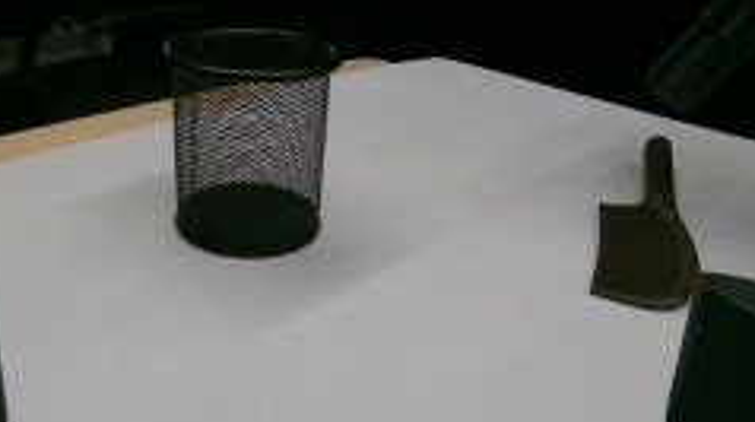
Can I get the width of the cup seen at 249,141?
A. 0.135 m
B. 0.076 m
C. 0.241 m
B
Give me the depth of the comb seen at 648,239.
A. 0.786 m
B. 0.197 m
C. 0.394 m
C
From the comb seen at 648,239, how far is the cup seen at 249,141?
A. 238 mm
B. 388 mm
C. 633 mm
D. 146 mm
A
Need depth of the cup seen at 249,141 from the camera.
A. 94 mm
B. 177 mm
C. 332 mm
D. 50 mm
C
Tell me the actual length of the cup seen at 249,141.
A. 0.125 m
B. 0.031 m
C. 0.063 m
A
